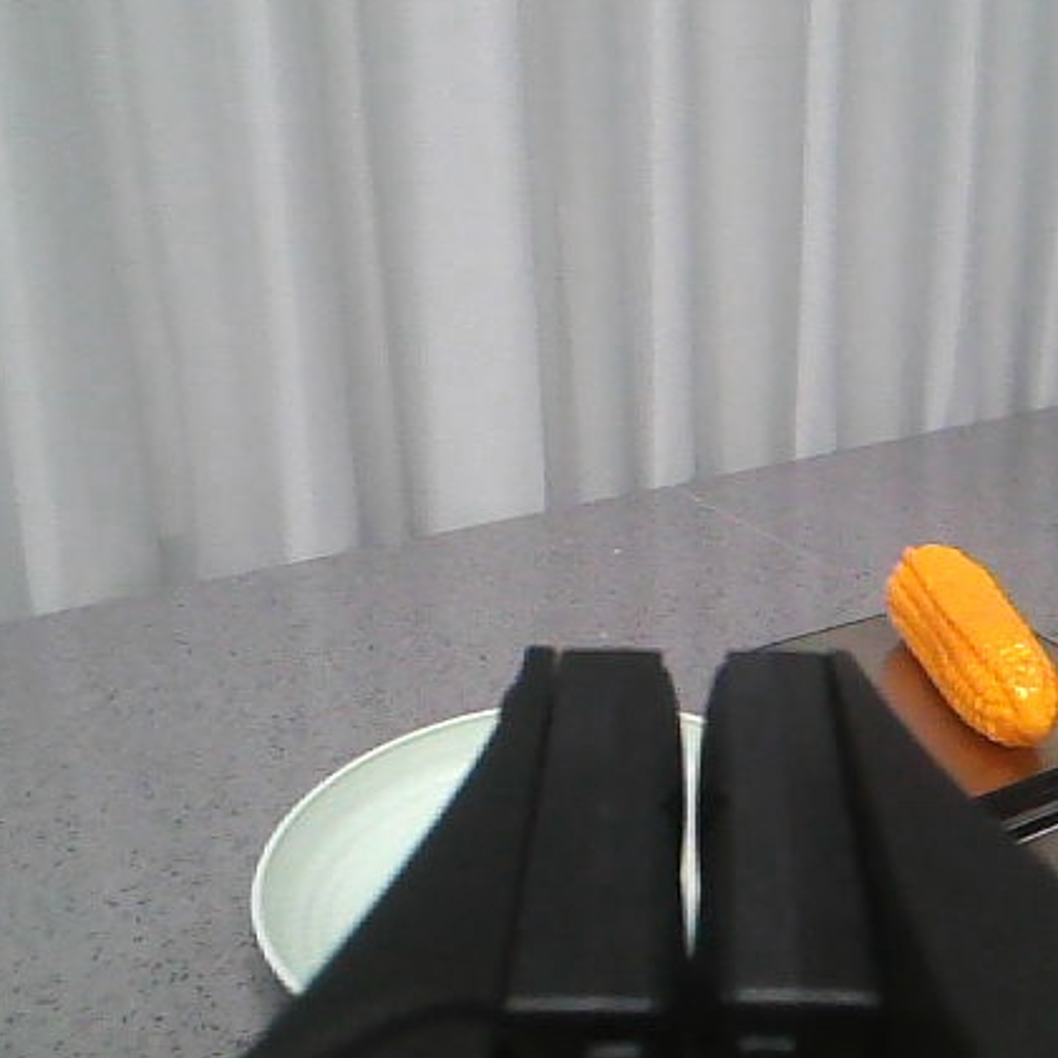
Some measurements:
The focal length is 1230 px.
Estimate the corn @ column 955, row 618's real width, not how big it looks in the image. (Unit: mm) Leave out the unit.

45

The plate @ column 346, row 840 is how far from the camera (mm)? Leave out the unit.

468

